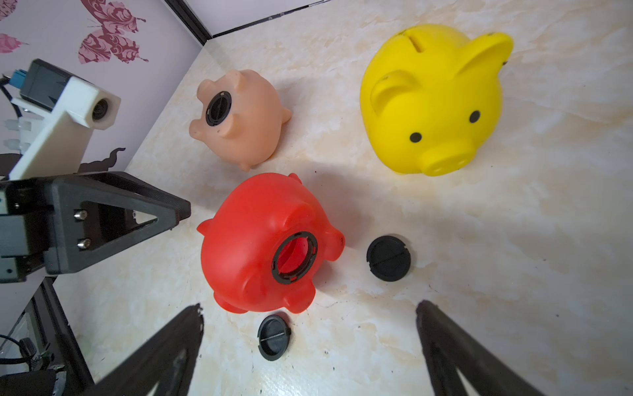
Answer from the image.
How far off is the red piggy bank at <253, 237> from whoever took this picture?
About 155 mm.
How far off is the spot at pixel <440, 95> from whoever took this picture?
About 149 mm.
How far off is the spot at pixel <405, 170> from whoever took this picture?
About 193 mm.
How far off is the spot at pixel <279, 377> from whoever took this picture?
About 208 mm.
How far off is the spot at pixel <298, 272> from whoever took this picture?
About 179 mm.
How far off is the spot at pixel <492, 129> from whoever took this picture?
About 163 mm.
